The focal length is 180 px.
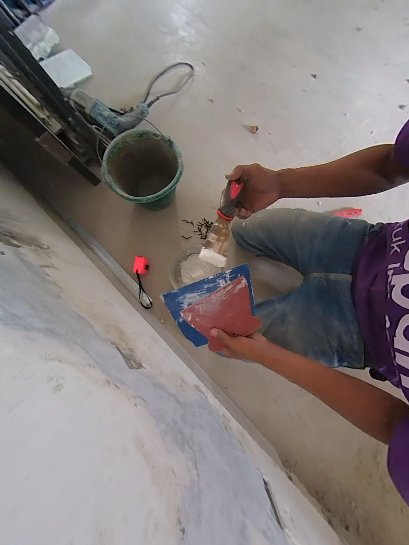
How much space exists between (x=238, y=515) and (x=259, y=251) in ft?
1.870

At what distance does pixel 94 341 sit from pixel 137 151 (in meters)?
0.668

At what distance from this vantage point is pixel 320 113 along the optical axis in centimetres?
83.9

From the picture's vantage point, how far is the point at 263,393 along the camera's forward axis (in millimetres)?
655

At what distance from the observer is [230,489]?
0.941 ft

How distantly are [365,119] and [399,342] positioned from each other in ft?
3.762

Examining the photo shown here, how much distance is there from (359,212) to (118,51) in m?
1.603

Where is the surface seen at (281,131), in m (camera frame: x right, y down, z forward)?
(0.366, -0.669, 0.839)

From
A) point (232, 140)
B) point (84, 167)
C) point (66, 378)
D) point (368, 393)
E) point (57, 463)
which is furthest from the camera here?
point (232, 140)

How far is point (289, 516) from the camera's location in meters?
0.348

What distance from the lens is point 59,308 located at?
30.1 cm

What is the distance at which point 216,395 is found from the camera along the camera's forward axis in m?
0.572

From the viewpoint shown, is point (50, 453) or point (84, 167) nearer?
point (50, 453)

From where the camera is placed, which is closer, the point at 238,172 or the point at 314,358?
the point at 238,172

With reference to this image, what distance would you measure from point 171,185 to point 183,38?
0.978m

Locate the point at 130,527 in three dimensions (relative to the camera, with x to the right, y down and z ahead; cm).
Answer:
(-6.4, 21.9, 15.2)

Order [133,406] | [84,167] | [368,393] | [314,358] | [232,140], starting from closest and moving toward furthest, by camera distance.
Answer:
[133,406], [368,393], [314,358], [84,167], [232,140]

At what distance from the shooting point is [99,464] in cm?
17.0

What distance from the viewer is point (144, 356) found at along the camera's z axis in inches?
15.71

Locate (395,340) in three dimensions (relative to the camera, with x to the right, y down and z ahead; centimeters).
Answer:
(27.5, 9.8, 25.4)

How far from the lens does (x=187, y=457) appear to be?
0.266m

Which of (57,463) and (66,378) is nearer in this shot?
(57,463)

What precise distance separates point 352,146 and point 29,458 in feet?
4.455
